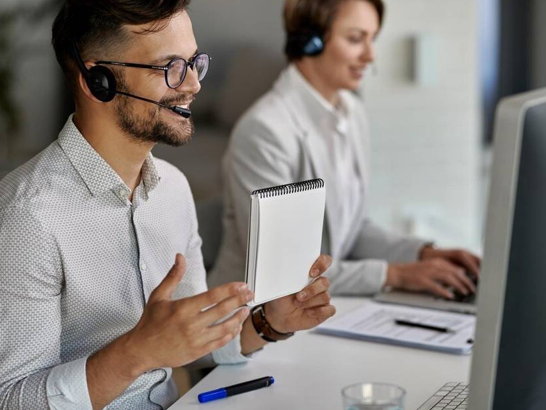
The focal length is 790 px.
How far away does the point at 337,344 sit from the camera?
1.65 metres

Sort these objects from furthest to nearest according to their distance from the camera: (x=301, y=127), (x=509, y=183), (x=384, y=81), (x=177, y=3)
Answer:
1. (x=384, y=81)
2. (x=301, y=127)
3. (x=177, y=3)
4. (x=509, y=183)

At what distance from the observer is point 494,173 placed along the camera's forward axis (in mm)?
875

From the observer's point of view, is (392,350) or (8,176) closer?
(8,176)

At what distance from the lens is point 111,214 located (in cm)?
139

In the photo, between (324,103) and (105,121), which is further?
(324,103)

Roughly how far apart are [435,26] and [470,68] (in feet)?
0.83

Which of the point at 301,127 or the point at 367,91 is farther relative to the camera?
the point at 367,91

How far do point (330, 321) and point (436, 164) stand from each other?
6.77ft

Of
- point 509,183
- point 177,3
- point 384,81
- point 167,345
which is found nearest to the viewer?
point 509,183

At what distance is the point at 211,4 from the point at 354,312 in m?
1.20

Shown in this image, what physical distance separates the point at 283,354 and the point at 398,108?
2.20 metres

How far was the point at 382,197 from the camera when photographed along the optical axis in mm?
3699

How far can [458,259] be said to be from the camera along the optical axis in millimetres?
2232

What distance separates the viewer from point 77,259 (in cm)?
131

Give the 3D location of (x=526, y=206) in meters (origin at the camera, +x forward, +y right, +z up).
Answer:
(0.88, 0.28, 0.00)

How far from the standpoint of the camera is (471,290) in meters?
2.05

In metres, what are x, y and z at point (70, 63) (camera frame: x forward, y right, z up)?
(1.39, -0.36, 0.25)

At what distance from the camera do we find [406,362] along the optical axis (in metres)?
1.54

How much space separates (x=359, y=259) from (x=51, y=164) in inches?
56.0

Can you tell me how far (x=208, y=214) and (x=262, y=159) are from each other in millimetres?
404

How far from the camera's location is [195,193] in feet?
8.31

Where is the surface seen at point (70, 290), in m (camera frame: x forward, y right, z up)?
(1.31, -0.34, -0.14)
